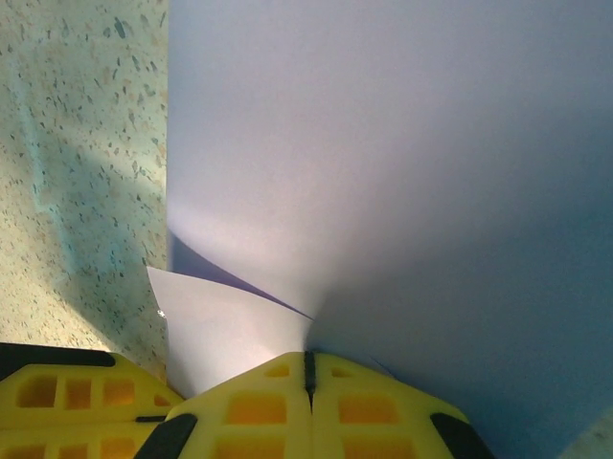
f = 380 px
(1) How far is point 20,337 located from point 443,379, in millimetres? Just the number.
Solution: 281
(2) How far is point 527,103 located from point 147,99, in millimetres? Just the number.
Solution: 87
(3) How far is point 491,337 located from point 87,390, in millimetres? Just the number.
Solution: 123
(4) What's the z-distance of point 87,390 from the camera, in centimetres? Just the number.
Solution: 12.1
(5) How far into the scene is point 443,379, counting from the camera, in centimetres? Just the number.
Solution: 7.4
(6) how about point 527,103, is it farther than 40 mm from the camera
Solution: yes
